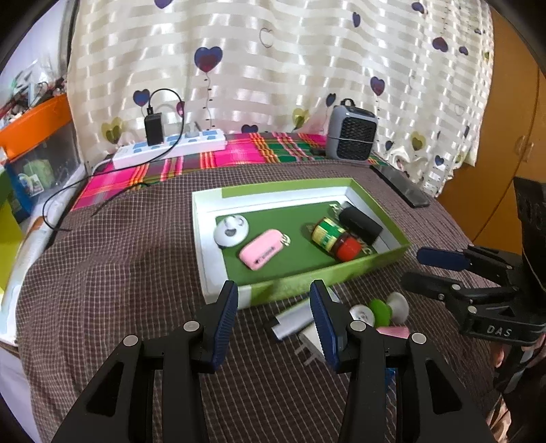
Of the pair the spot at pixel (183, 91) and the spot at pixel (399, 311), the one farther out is the spot at pixel (183, 91).
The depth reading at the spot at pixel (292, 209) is 28.9cm.
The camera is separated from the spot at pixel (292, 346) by 16.2cm.
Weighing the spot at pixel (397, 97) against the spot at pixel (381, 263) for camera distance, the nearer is the spot at pixel (381, 263).
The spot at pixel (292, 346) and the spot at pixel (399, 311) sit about 10.8cm from each other.
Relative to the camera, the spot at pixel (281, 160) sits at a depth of 40.6cm.
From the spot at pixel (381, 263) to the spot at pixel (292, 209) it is 13.9cm.
